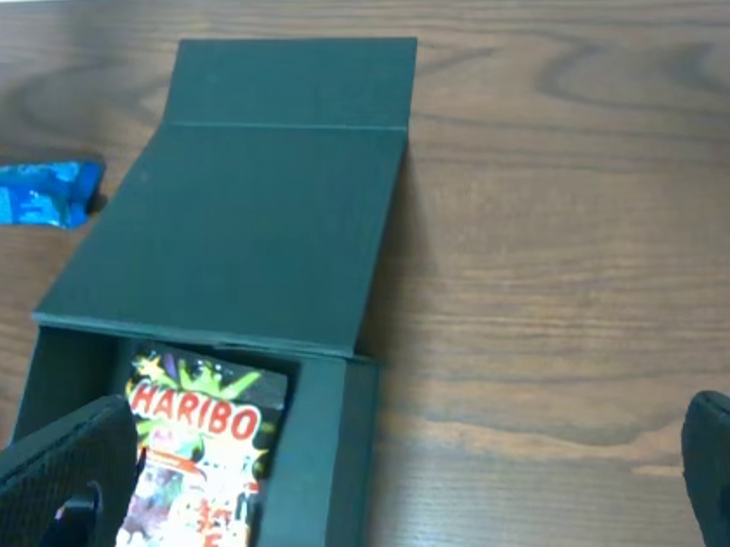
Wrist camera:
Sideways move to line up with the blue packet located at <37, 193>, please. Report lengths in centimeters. From here, 27.2 cm to the left.
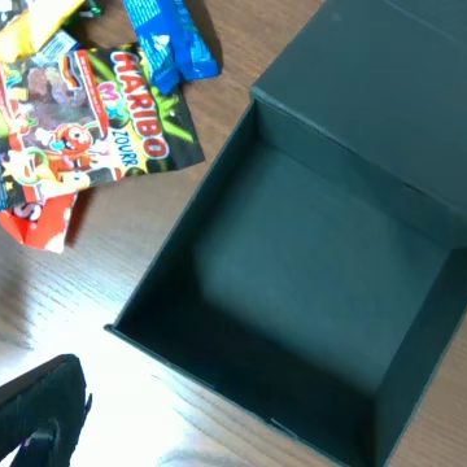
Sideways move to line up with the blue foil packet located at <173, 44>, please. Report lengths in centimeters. From here, 9.0 cm to the left.
